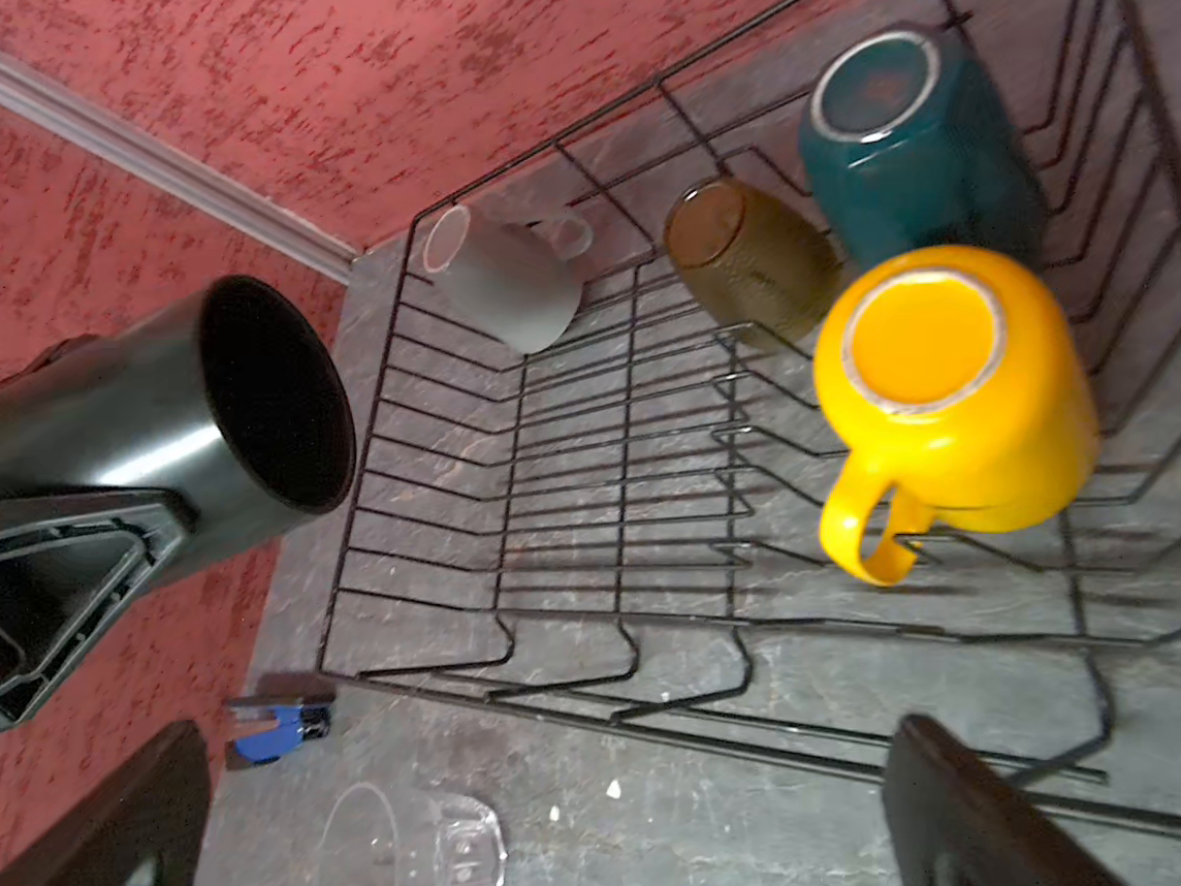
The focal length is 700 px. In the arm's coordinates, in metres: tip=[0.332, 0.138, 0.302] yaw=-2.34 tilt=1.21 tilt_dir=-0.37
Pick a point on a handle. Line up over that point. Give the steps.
Handle: pixel (861, 486)
Where the gripper would land: (1062, 808)
Gap right in the picture ≈ -0.006 m
Gap up in the picture ≈ 0.092 m
Picture right, in the arm's axes = (cos(yaw), sin(yaw)) = (cos(-2.34), sin(-2.34)) = (-0.696, -0.718)
Picture up, in the arm's axes = (-sin(yaw), cos(yaw)) = (0.718, -0.696)
Move = gap right · picture right + gap up · picture up = -0.006 · (-0.696, -0.718) + 0.092 · (0.718, -0.696) = (0.070, -0.060) m
Target = tip + move = (0.332, 0.138) + (0.070, -0.060) = (0.402, 0.078) m
Distance to move = √(0.070² + (-0.060)²) = 0.092 m
Lined up before moving (within 0.02 m)? 0.092 ≥ 0.02, so no
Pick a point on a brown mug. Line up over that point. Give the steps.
Brown mug: pixel (751, 258)
Where the gripper would land: (1062, 808)
Gap right in the picture ≈ -0.033 m
Gap up in the picture ≈ 0.218 m
Picture right, in the arm's axes = (cos(yaw), sin(yaw)) = (cos(-2.34), sin(-2.34)) = (-0.696, -0.718)
Picture up, in the arm's axes = (-sin(yaw), cos(yaw)) = (0.718, -0.696)
Move = gap right · picture right + gap up · picture up = -0.033 · (-0.696, -0.718) + 0.218 · (0.718, -0.696) = (0.179, -0.128) m
Target = tip + move = (0.332, 0.138) + (0.179, -0.128) = (0.511, 0.010) m
Distance to move = √(0.179² + (-0.128)²) = 0.220 m
Lined up before moving (within 0.02 m)? 0.220 ≥ 0.02, so no
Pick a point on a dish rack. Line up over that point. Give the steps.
Dish rack: pixel (585, 572)
Where the gripper would land: (1062, 808)
Gap right in the picture ≈ -0.229 m
Gap up in the picture ≈ 0.136 m
Picture right, in the arm's axes = (cos(yaw), sin(yaw)) = (cos(-2.34), sin(-2.34)) = (-0.696, -0.718)
Picture up, in the arm's axes = (-sin(yaw), cos(yaw)) = (0.718, -0.696)
Move = gap right · picture right + gap up · picture up = -0.229 · (-0.696, -0.718) + 0.136 · (0.718, -0.696) = (0.257, 0.070) m
Target = tip + move = (0.332, 0.138) + (0.257, 0.070) = (0.589, 0.208) m
Distance to move = √(0.257² + 0.070²) = 0.266 m
Lined up before moving (within 0.02 m)? 0.266 ≥ 0.02, so no
